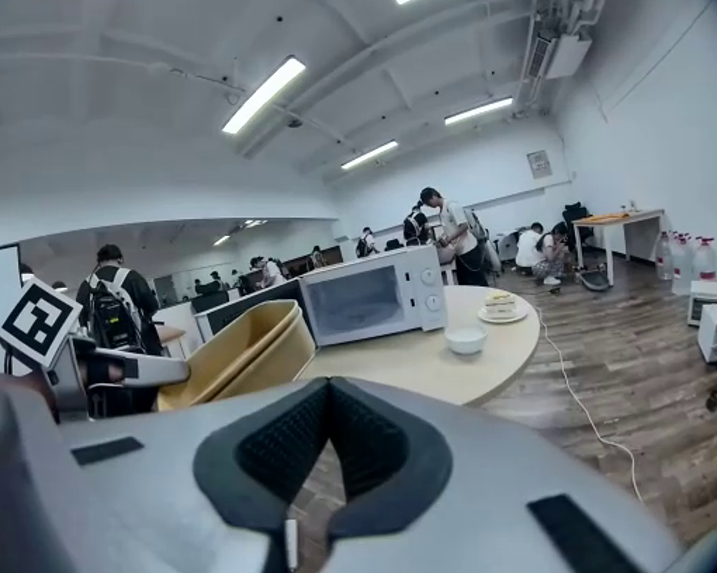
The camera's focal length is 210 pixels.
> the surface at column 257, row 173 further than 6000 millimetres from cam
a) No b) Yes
a
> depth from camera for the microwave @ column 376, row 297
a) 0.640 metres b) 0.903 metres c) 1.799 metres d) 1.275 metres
a
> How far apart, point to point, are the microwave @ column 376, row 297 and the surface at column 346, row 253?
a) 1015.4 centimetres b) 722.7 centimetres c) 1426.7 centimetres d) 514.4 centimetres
d
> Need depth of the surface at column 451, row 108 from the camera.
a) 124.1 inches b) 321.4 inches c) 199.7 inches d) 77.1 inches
a
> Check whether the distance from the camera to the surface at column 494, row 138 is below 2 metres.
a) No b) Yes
a
